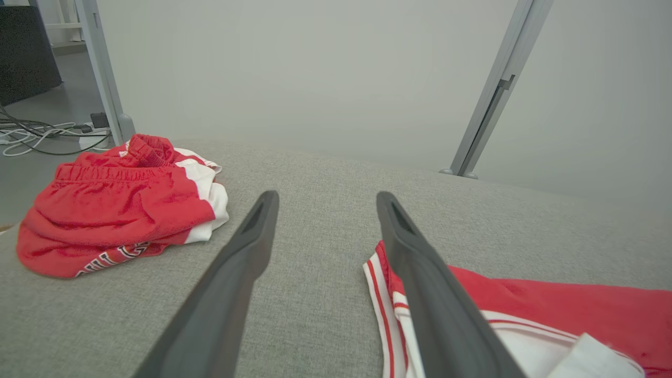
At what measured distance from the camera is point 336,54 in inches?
23.56

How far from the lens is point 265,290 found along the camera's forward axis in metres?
0.200

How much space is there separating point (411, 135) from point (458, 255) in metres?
0.472

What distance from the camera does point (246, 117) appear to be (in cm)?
71.2

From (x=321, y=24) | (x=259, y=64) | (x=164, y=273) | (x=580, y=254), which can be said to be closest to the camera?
(x=164, y=273)

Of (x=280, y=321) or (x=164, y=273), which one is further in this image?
(x=164, y=273)

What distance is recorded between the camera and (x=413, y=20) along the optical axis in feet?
1.783

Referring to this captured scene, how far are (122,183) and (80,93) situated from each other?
207.9 cm

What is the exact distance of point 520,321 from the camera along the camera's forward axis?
0.183 metres

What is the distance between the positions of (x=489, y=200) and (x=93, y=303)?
433 millimetres

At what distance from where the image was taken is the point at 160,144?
30.4cm

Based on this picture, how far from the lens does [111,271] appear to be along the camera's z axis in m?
0.199

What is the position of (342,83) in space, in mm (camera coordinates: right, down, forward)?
(21, -244, 630)

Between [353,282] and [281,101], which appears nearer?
[353,282]

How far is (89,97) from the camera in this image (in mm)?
1559

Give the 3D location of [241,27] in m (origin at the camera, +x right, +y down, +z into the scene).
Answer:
(-0.217, -0.365, 0.596)

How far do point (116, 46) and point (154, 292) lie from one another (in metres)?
0.778

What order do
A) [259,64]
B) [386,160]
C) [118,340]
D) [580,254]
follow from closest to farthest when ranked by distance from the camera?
[118,340] < [580,254] < [259,64] < [386,160]

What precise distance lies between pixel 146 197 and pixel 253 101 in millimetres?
518

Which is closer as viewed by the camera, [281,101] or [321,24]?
[321,24]

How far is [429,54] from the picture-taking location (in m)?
0.572

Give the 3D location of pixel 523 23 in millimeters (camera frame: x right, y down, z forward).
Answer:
(401, -338, 523)

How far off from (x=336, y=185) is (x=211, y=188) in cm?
15.1
